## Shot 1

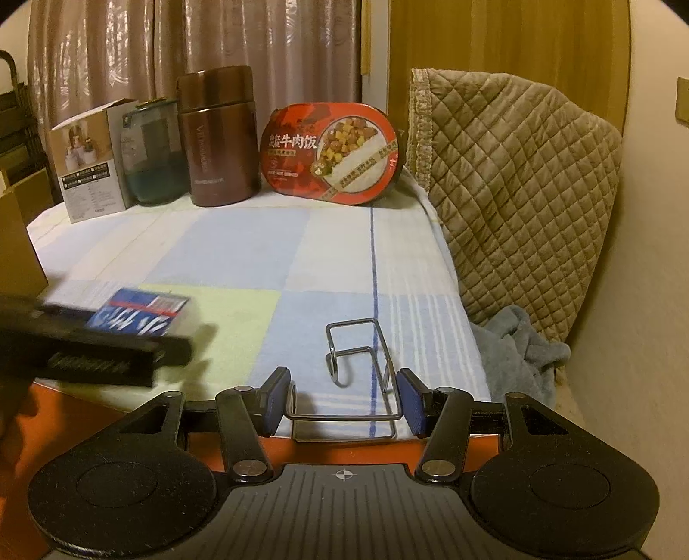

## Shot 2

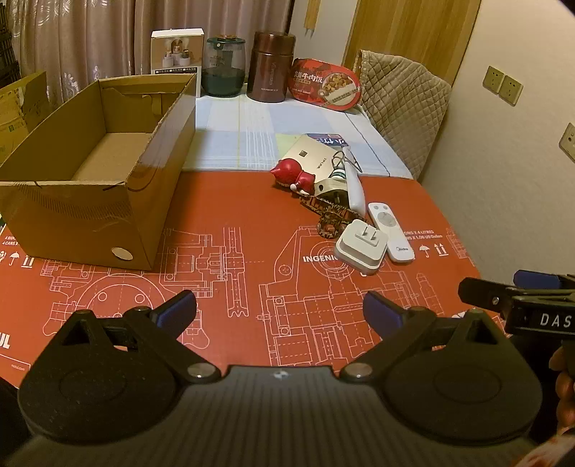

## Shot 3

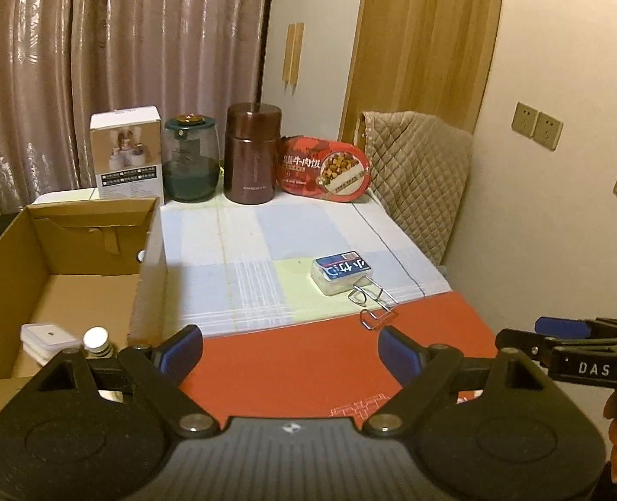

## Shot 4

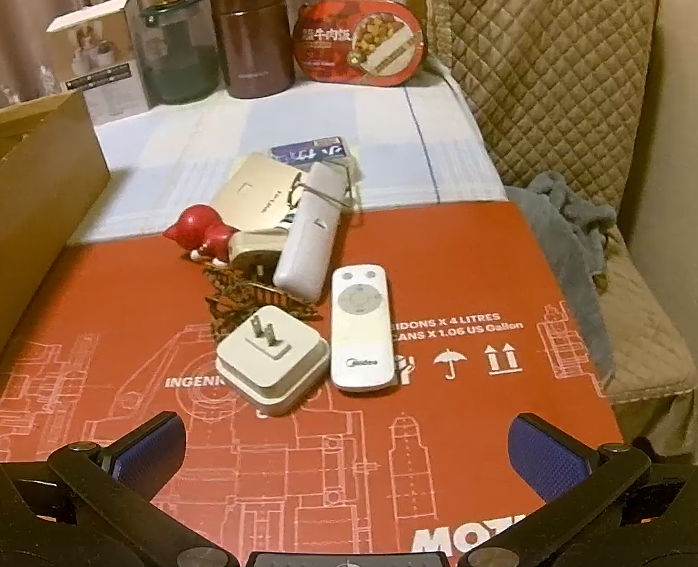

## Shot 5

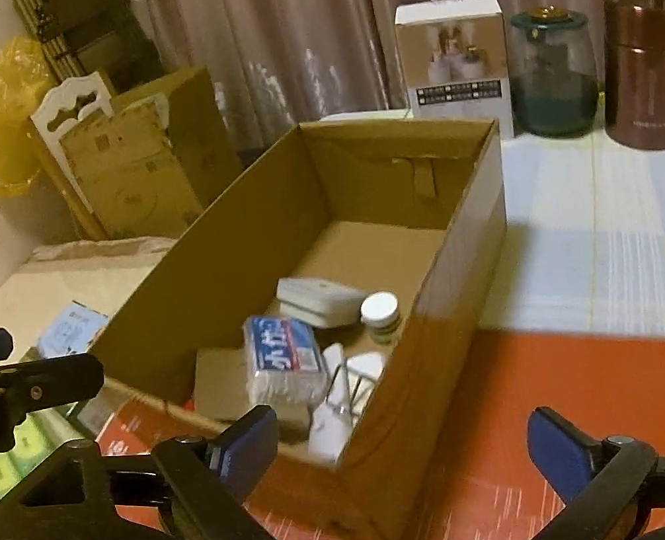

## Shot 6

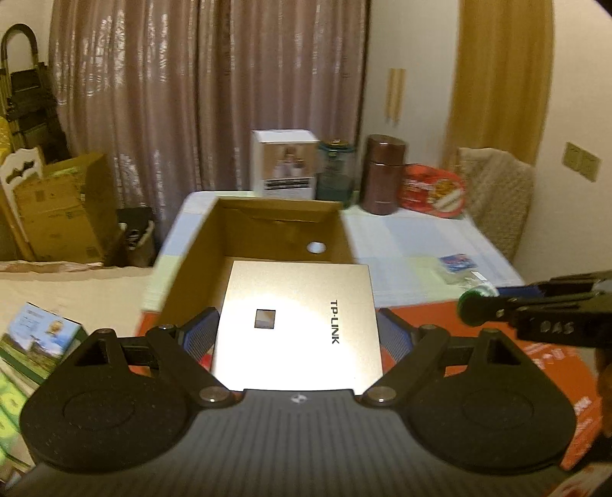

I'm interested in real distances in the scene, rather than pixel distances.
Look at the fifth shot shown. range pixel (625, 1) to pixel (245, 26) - 1.443m
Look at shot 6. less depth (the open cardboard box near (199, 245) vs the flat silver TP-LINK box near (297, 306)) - the flat silver TP-LINK box
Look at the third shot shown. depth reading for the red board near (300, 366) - 0.370m
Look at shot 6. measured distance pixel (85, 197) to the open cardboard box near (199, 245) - 0.808m
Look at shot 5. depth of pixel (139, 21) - 1.744m
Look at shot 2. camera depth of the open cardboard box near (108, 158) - 0.413m
